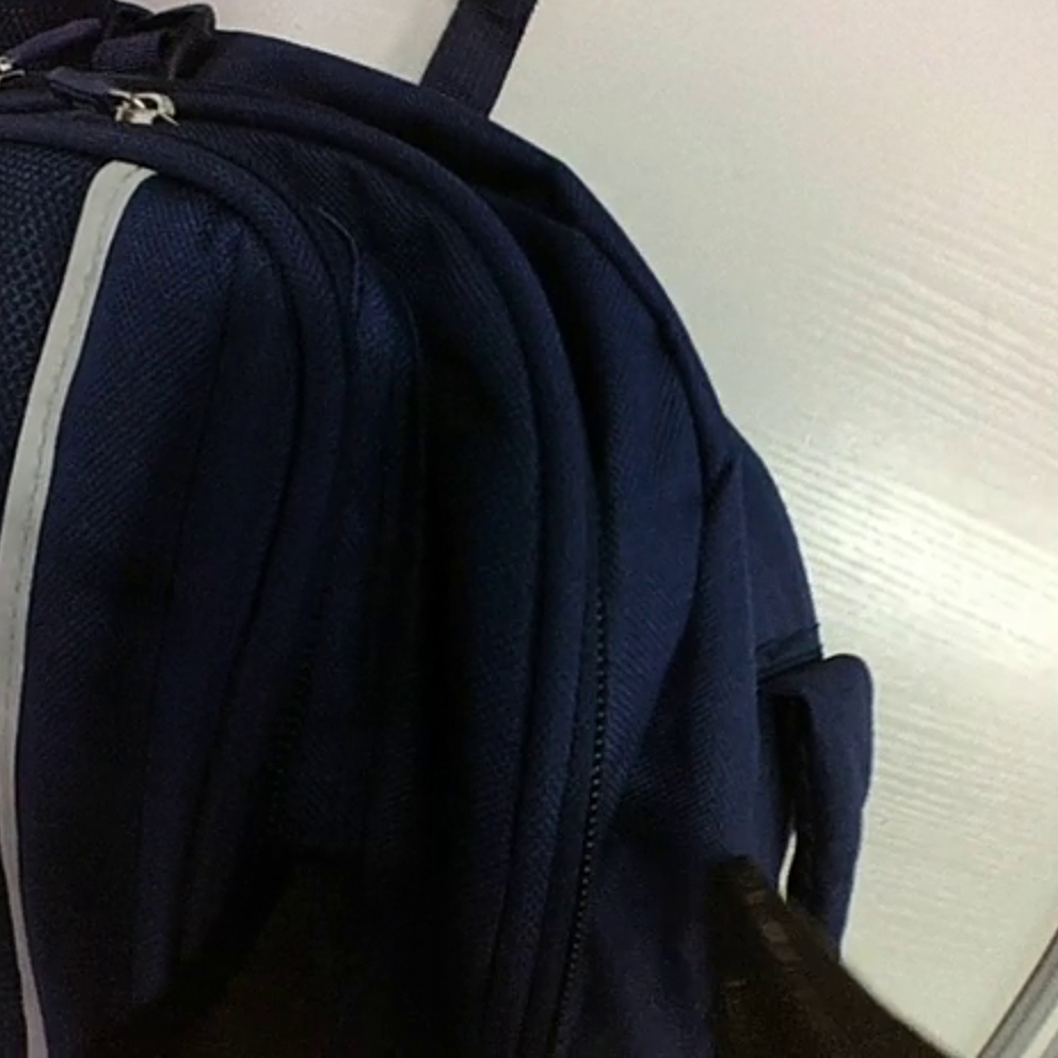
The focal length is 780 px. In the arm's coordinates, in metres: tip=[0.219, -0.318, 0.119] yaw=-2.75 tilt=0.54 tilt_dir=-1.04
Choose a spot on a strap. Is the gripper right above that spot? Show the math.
Strap: at (471, 58)
Spot straight below the gripper: (567, 719)
Error right in the image ~ -0.027 m
Error up in the image ~ 0.199 m
Image right, in the arm's axes = (cos(yaw), sin(yaw)) = (cos(-2.75), sin(-2.75)) = (-0.924, -0.382)
Image up, in the arm's axes = (-sin(yaw), cos(yaw)) = (0.382, -0.924)
Move = error right * image right + error up * image up = -0.027 * (-0.924, -0.382) + 0.199 * (0.382, -0.924) = (0.101, -0.174) m
Goal = tip + move = (0.219, -0.318) + (0.101, -0.174) = (0.320, -0.492) m
Length of the move = sqrt(0.101**2 + (-0.174)**2) = 0.201 m
Lined up (within 0.02 m)? 0.201 >= 0.02, so no
